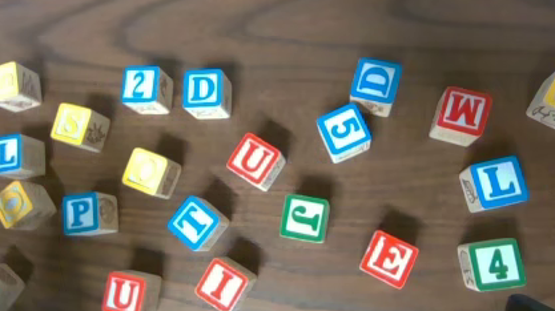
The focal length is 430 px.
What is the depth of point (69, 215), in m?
0.333
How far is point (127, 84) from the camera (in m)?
0.340
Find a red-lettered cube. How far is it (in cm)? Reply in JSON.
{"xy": [387, 262], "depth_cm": 28.6}
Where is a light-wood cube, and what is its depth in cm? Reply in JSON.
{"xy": [24, 207], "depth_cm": 34.2}
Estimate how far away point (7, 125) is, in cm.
39.2
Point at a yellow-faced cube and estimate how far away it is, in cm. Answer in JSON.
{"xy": [152, 174], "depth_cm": 32.6}
